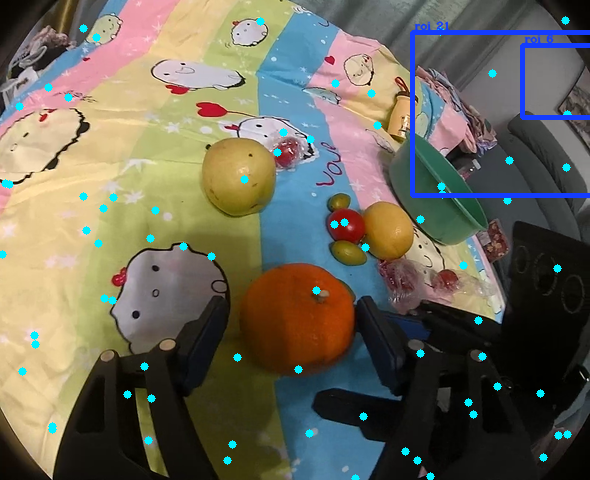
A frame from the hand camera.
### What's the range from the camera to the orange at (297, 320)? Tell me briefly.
Close to 9.6 cm.

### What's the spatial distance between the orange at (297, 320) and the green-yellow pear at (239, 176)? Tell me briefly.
Close to 9.3 cm.

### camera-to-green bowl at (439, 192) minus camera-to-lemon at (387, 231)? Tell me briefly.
Just about 4.7 cm.

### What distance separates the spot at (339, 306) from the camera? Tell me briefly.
10.5 cm.

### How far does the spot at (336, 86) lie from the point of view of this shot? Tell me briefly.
44.1 cm.

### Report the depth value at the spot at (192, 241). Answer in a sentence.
The spot at (192, 241) sits about 14.0 cm away.

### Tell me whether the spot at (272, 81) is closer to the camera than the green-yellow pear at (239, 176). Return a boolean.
False

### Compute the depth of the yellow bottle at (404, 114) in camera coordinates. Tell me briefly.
47.2 cm.

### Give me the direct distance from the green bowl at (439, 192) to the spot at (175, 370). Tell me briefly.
About 30.1 cm, straight-line.

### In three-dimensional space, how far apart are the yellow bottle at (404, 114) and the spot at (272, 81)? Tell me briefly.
About 34.1 cm, straight-line.

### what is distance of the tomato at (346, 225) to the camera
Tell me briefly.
Looks like 18.9 cm.

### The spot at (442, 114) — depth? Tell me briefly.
55.9 cm from the camera.

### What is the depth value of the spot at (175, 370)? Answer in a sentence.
Its depth is about 6.2 cm.

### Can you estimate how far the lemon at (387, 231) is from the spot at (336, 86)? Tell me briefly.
Around 43.9 cm.

